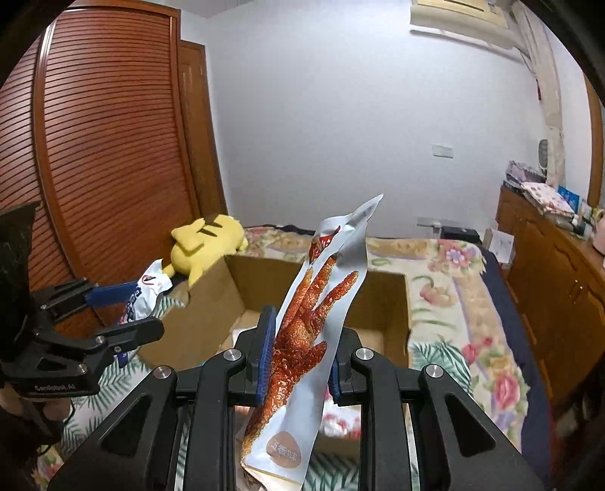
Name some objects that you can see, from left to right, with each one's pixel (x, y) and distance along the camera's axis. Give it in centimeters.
yellow plush toy: [199, 244]; 94.3 cm
cardboard box: [231, 294]; 41.3 cm

